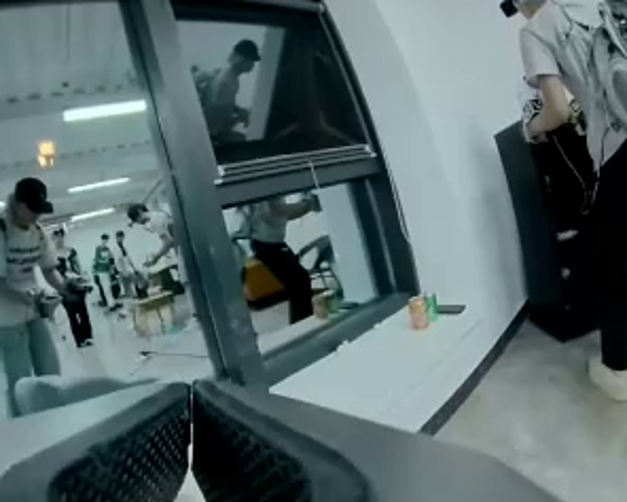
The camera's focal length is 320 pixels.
point (270, 323) compared to point (238, 22), nearer - point (238, 22)
point (253, 380) compared to point (382, 297), nearer - point (253, 380)
point (445, 172) camera depth - 1.4 metres
distance from camera to point (422, 297) - 1.3 metres
depth to point (301, 149) - 1.3 metres
point (422, 297) ↔ point (382, 297) distance - 0.4 metres
